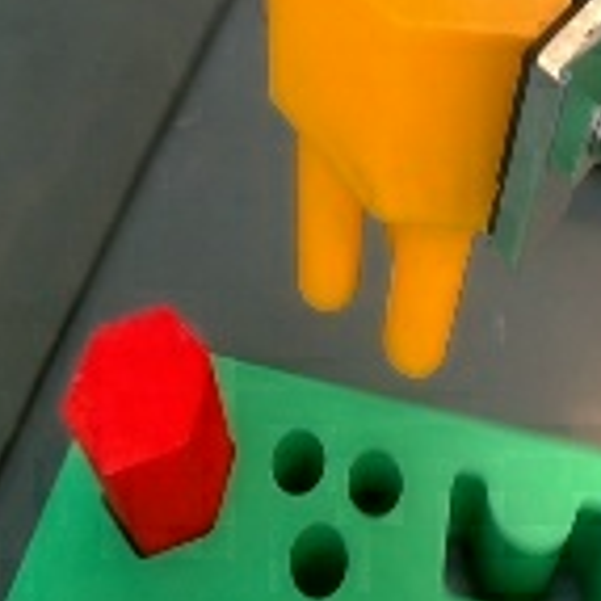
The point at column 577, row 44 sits 4 inches from the camera.
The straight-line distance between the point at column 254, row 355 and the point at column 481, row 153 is 9 inches.
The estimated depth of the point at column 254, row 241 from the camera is 16 inches.
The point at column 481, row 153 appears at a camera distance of 5 inches.
